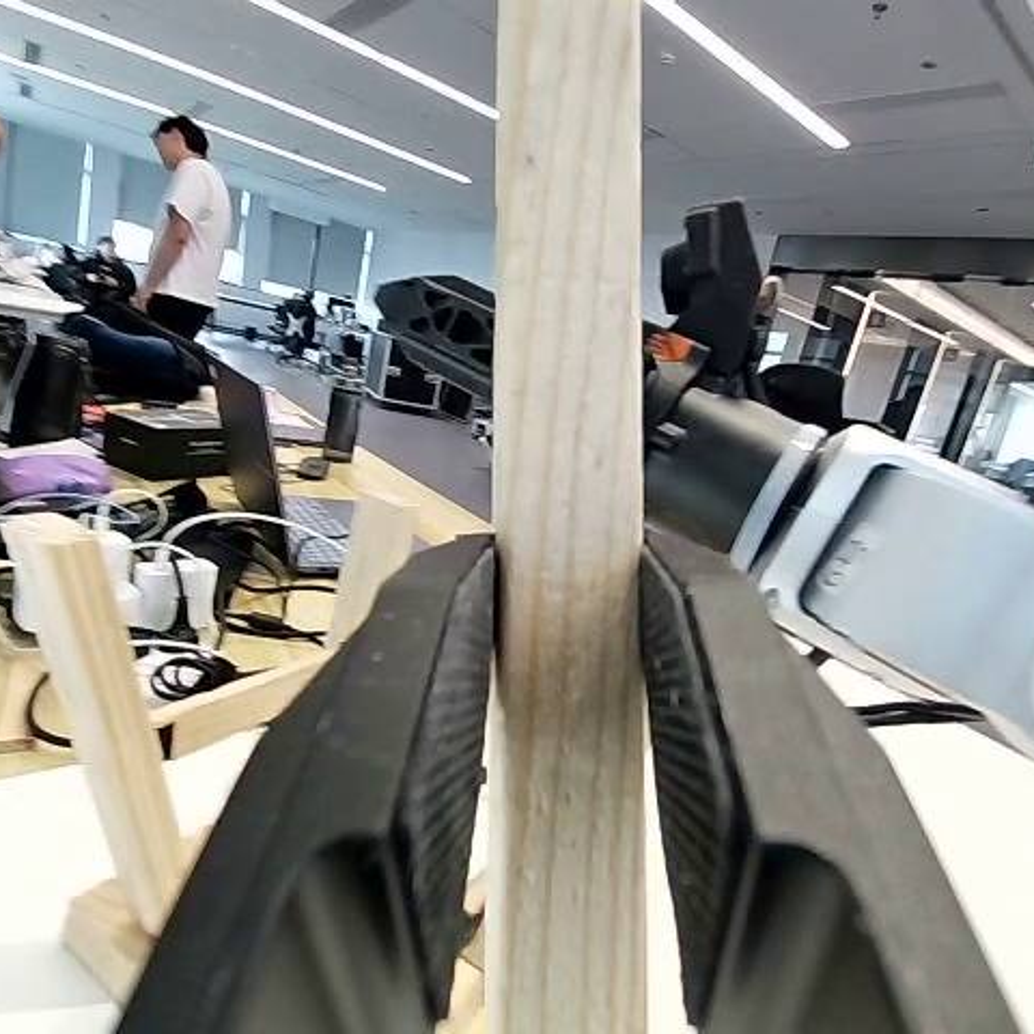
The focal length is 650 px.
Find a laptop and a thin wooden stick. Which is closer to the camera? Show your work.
Laptop: at (309, 548), depth ≈ 93.2 cm
Thin wooden stick: at (567, 968), depth ≈ 9.8 cm
Depths: 9.8 < 93.2
Closer to the camera: thin wooden stick
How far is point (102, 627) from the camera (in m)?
0.27
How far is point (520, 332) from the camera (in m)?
0.09
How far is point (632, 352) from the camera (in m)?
0.09
